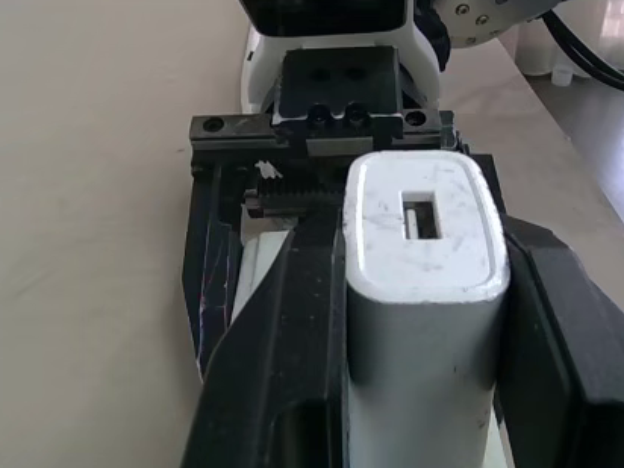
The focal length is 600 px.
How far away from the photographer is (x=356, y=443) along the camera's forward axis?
94mm

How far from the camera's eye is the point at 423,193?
90 millimetres

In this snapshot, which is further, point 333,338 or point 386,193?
point 386,193

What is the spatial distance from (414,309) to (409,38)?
123mm

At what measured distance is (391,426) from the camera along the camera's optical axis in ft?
0.290

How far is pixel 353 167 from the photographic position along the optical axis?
99 mm

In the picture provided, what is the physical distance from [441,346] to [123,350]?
0.146m

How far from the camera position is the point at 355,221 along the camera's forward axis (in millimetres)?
86

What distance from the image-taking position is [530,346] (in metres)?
0.069

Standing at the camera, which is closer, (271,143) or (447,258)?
(447,258)

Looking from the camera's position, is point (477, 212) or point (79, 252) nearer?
point (477, 212)

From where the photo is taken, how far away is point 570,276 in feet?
0.237

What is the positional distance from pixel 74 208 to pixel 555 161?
8.21 inches

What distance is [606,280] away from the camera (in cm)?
20.3

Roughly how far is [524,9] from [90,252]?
0.206 metres

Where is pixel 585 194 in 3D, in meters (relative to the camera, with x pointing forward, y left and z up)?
(0.241, -0.114, 0.016)

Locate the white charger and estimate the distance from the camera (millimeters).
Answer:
(423, 321), 75 millimeters

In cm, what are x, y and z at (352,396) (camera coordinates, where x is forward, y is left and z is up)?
(8.7, -0.6, -2.3)
